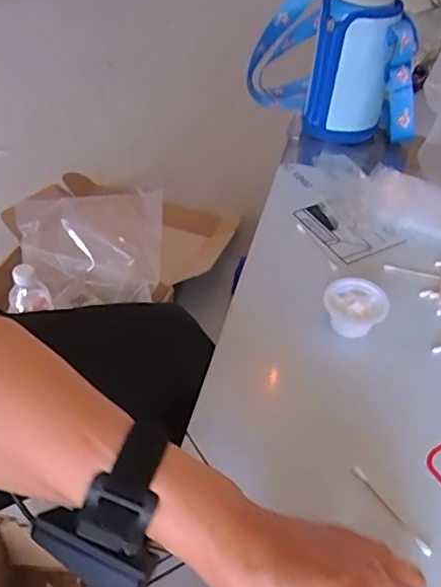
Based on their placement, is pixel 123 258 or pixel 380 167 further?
pixel 123 258

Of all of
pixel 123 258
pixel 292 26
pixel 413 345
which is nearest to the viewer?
pixel 413 345

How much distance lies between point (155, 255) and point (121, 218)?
0.113 metres

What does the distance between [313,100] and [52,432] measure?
0.559 meters

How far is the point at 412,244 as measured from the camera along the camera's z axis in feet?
1.916

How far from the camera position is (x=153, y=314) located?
484 mm

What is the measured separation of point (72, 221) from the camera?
1.101 m

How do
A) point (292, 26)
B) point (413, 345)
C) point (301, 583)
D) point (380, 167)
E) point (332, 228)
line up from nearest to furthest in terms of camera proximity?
point (301, 583)
point (413, 345)
point (332, 228)
point (380, 167)
point (292, 26)

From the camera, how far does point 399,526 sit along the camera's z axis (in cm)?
37.3

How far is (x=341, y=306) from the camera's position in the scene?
1.605ft

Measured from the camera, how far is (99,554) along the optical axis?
306 millimetres

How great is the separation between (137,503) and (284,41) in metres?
0.662

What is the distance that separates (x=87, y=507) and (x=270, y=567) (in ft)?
0.322

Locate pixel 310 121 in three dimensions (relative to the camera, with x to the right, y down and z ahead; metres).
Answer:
(0.113, -0.214, 0.725)

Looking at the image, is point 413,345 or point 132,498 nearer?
point 132,498

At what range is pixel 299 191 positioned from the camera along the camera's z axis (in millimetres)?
646

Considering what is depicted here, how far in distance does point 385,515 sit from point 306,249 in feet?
0.902

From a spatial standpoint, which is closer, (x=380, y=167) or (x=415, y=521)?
(x=415, y=521)

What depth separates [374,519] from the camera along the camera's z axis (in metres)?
0.379

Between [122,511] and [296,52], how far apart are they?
67.7 cm

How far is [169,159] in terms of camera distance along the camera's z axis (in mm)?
1835

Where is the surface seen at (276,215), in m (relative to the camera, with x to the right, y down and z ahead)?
(0.060, -0.083, 0.617)

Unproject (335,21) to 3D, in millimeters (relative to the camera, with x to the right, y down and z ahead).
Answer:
(127, -299, 648)
